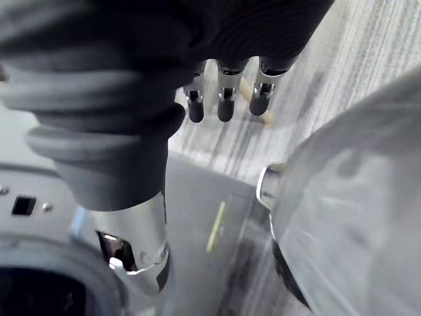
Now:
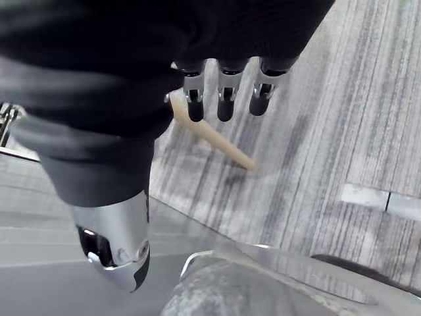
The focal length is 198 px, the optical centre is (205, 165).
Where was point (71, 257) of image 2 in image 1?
hidden
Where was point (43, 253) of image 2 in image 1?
hidden
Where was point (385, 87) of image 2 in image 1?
[395, 44]
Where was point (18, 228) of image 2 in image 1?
hidden
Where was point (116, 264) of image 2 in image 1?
on the gripper
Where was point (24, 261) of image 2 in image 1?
hidden
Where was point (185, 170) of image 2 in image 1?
[206, 128]
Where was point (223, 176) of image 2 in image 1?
[242, 131]
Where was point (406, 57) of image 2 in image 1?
[416, 17]
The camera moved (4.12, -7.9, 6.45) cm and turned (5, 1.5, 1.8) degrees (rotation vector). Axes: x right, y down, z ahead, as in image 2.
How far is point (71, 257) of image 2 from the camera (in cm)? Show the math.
In image 1: hidden, so can't triangulate
Depth ≈ 21.2 cm
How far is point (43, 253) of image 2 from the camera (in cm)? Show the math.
In image 1: hidden, so can't triangulate
Depth ≈ 20.6 cm
